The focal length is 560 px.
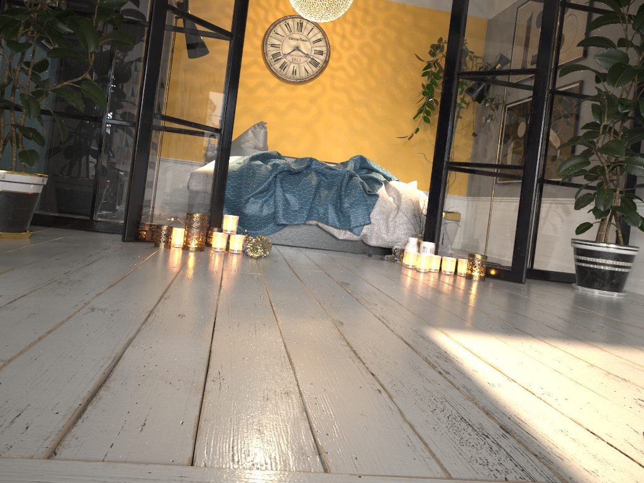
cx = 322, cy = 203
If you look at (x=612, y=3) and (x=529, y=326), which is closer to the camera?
(x=529, y=326)

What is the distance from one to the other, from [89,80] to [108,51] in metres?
0.45

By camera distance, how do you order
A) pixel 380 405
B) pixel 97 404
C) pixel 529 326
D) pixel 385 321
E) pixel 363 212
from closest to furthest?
pixel 97 404
pixel 380 405
pixel 385 321
pixel 529 326
pixel 363 212

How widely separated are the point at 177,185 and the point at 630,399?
238 cm

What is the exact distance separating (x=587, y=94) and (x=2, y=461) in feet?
12.5

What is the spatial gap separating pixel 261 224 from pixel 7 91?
1.67 metres

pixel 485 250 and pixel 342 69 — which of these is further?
pixel 342 69

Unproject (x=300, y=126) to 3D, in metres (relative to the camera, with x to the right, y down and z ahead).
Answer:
(-0.23, -0.83, 6.00)

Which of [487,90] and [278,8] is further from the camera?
[278,8]

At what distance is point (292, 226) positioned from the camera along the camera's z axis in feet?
12.6

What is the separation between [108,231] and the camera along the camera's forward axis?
3169mm

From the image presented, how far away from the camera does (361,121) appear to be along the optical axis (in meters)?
6.11

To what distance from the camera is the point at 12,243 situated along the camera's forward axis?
230 centimetres

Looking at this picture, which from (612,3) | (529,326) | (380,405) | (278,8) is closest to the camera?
(380,405)

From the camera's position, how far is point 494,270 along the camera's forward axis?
3203 millimetres

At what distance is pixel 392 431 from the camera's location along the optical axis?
31.9 inches

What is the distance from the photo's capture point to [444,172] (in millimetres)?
3442

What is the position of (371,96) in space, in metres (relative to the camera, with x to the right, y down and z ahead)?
(0.55, -1.18, 6.12)

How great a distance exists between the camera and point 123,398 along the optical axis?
823 mm

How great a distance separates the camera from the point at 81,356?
973 millimetres

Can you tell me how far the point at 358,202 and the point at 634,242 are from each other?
1819mm

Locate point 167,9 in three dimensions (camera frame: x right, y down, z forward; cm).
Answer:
(-78, -98, 282)

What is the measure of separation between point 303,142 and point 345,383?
5115 millimetres
